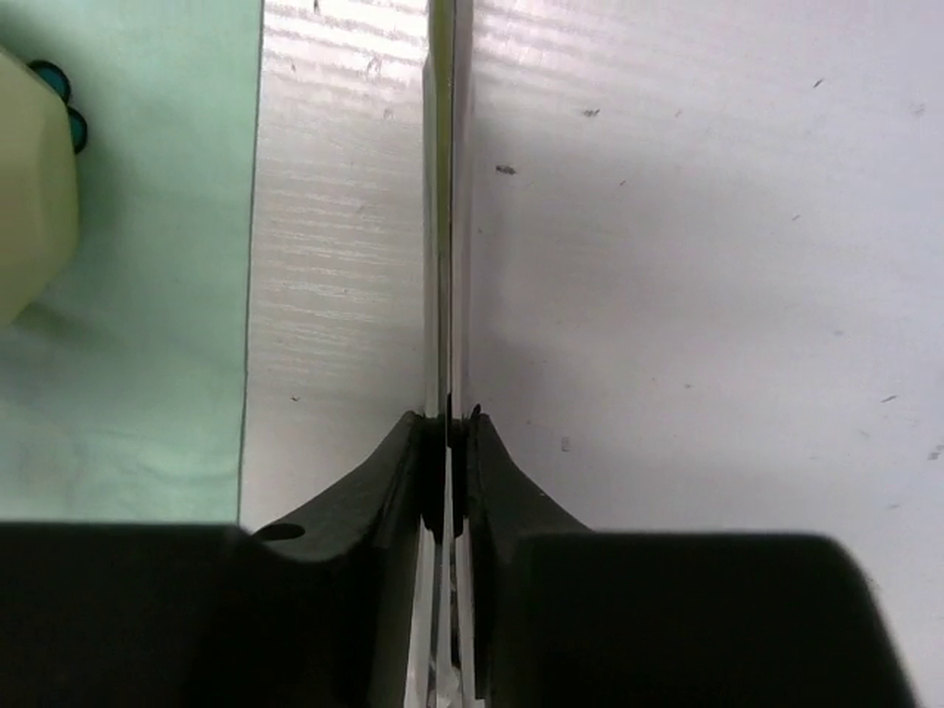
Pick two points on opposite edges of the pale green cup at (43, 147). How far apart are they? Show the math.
Physical size ≈ 4.8 cm
Edge pixels: (43, 61), (43, 289)
Size in pixels = 289 − 61 = 228 px
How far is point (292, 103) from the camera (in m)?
0.125
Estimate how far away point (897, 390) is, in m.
0.155
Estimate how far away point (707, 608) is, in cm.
3.2
